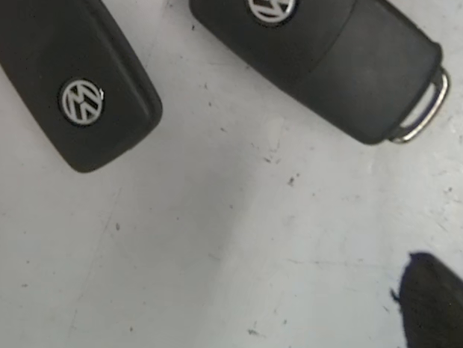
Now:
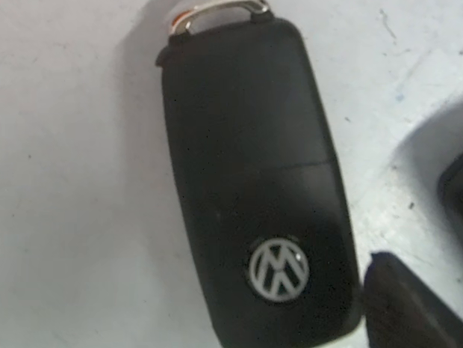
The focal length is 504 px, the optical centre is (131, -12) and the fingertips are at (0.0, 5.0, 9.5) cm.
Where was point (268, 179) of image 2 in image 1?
[54, 44]
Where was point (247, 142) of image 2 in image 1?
[34, 26]
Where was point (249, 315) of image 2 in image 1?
[77, 140]
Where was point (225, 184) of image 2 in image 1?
[28, 58]
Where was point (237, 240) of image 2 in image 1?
[49, 92]
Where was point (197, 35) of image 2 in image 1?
out of view
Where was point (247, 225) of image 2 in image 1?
[51, 80]
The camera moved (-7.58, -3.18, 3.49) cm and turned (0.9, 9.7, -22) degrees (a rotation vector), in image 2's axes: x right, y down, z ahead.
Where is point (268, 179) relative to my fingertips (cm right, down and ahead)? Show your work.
Same point in image 1: (54, 44)
Lens distortion: small
With the camera's turn undone = (54, 44) rotated by (-0.9, -9.7, 22) degrees = (-53, 3)
Shift in x = -53 − 268 = -321 px
Pixels from centre = -53 − 131 = -184 px
Depth = (focal length × move right − pixels from centre × move ahead) / shift = (504 × (-7.58) − (-184) × 3.49) / (-321) = (-3820.32 − (-642.16)) / (-321) = -3178.16 / (-321) = 9.9 cm
Right of the camera ≈ 2.7 cm
Down from the camera ≈ 3.5 cm
From the fingertips = (right, down, depth) − fingertips = (2.7, 3.5, 9.9) − (0.0, 5.0, 9.5) = (2.7, -1.5, 0.4) cm
Would closing now pinch that exact spot? maybe
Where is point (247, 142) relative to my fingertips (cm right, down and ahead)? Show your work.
Same point in image 1: (34, 26)
Lens distortion: small
With the camera's turn undone = (34, 26) rotated by (-0.9, -9.7, 22) degrees = (-66, -22)
Shift in x = -66 − 247 = -313 px
Pixels from centre = -66 − 131 = -197 px
Depth = (focal length × move right − pixels from centre × move ahead) / shift = (504 × (-7.58) − (-197) × 3.49) / (-313) = (-3820.32 − (-687.53)) / (-313) = -3132.79 / (-313) = 10.0 cm
Right of the camera ≈ 2.3 cm
Down from the camera ≈ 2.9 cm
From the fingertips = (right, down, depth) − fingertips = (2.3, 2.9, 10.0) − (0.0, 5.0, 9.5) = (2.3, -2.1, 0.5) cm
Would closing now pinch that exact spot? maybe
